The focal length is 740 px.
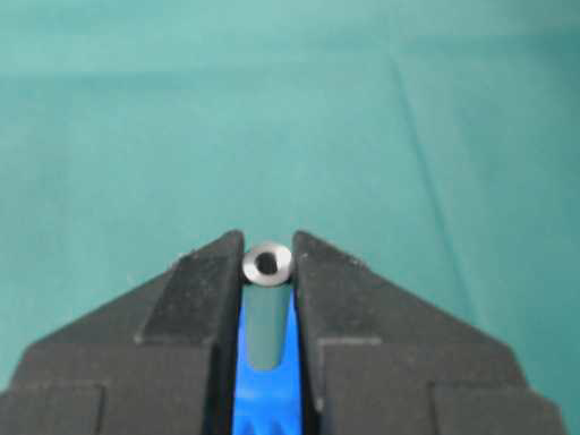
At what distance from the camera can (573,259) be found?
301 mm

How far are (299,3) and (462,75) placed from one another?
3.61 inches

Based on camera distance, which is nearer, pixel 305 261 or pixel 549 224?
pixel 305 261

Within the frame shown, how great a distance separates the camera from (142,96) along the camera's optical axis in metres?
0.342

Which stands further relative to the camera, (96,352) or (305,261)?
(305,261)

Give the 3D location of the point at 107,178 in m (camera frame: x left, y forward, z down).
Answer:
(0.079, 0.315, -0.017)

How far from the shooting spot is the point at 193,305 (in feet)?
0.356

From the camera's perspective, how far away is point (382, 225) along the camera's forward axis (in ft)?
1.007

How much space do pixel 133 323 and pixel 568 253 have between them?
0.243 meters

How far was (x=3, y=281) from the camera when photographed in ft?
0.937

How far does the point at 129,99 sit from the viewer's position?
34.1cm

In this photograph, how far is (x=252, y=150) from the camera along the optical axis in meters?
0.327

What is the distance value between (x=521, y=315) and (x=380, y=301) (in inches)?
7.58

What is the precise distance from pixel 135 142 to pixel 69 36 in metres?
0.077

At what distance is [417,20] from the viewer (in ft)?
1.238

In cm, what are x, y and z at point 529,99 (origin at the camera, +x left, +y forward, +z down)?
(-11.2, 35.0, -5.6)

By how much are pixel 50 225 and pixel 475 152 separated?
186 mm

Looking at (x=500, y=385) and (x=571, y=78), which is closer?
(x=500, y=385)

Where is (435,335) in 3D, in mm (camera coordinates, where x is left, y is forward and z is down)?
(-19, 99, 16)

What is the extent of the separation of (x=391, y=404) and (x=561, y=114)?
0.965 ft

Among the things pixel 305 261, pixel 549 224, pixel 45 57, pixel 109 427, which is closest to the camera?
pixel 109 427

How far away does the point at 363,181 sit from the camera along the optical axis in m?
0.319

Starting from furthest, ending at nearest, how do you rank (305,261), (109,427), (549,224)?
(549,224)
(305,261)
(109,427)
